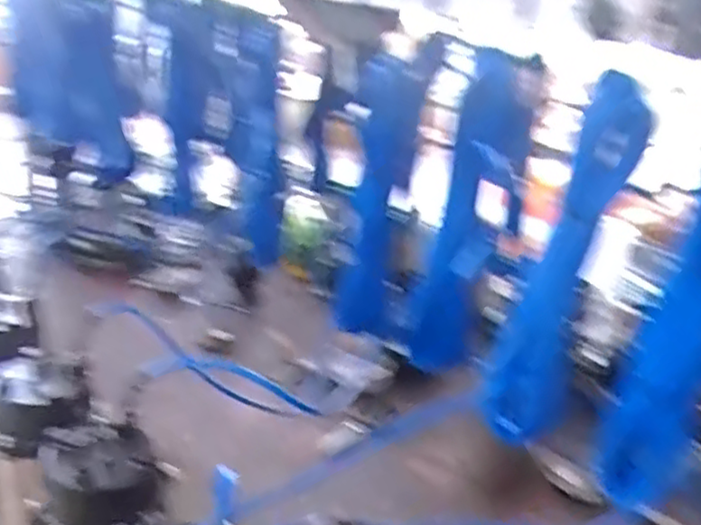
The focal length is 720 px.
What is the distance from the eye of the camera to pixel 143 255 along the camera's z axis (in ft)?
5.39

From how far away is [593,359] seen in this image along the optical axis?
71.5cm

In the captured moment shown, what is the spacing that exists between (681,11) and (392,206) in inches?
29.10

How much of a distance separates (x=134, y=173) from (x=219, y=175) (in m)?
0.74

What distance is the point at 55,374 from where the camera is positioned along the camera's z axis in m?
0.82

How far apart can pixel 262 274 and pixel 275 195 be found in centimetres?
20.8

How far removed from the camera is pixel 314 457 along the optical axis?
1020mm

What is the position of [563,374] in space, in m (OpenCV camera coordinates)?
(0.210, 0.111, 0.721)

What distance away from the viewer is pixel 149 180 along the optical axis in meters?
1.53

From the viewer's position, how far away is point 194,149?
1804 mm

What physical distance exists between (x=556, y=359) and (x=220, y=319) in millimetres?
938

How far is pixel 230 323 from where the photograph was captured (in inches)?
59.83

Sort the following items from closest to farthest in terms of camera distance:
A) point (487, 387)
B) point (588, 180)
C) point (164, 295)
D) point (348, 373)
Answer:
point (588, 180), point (487, 387), point (348, 373), point (164, 295)

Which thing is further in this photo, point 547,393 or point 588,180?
point 547,393

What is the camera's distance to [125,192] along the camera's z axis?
1.50 m

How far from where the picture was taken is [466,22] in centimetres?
111.8

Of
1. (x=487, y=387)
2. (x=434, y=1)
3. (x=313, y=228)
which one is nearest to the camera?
(x=487, y=387)

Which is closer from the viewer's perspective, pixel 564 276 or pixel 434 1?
pixel 564 276

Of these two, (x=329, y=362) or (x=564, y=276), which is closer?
(x=564, y=276)

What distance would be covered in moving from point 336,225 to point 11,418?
102.1 cm

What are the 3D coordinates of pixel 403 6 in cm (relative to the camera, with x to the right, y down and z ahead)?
(7.4, -35.8, 101.2)

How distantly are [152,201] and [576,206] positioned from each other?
3.635ft

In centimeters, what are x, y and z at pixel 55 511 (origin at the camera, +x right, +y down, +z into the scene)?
(-27.8, 23.4, 66.9)
